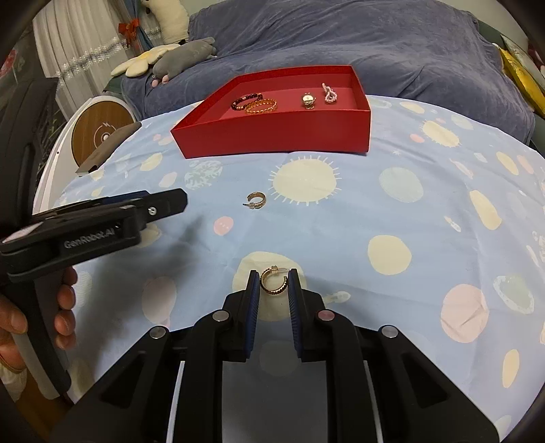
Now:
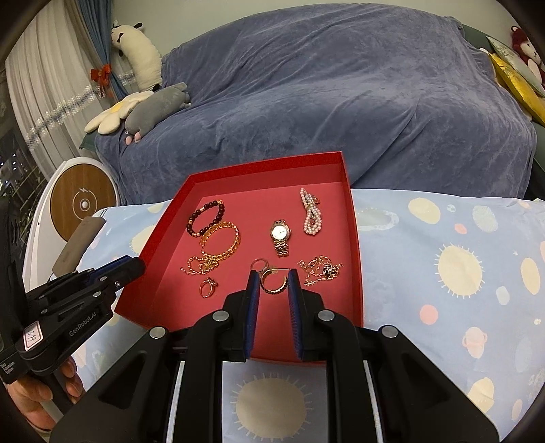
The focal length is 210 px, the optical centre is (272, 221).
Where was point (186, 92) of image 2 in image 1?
[213, 46]
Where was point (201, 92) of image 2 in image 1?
[228, 47]
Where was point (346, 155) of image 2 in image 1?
hidden
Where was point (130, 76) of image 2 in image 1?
[155, 32]
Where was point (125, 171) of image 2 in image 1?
[149, 109]
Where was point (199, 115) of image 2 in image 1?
[228, 61]
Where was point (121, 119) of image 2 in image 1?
[149, 65]
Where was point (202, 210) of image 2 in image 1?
[244, 98]
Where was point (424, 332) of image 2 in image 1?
[417, 150]
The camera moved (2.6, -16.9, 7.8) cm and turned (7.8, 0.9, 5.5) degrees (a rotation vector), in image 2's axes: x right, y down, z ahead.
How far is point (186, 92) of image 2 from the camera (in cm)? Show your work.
Same point in image 1: (213, 46)
Lens distortion: too large to triangulate
Estimated depth ~ 104.9 cm
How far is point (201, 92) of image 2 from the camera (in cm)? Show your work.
Same point in image 1: (228, 47)
Lens distortion: too large to triangulate
Estimated depth ~ 105.3 cm
